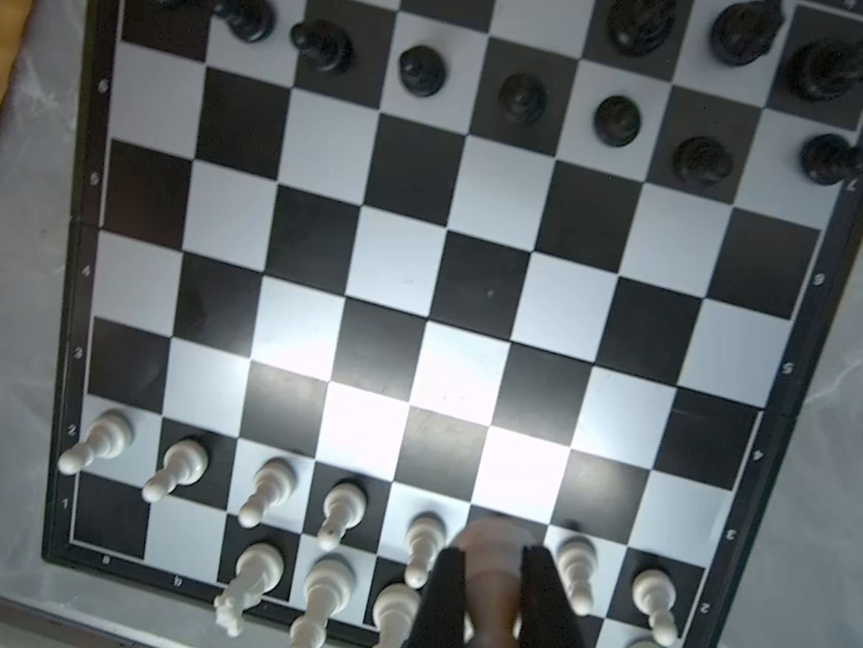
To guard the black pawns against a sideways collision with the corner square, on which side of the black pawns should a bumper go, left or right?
left

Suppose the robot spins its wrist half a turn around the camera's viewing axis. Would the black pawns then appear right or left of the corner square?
left

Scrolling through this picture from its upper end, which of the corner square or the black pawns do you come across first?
the black pawns

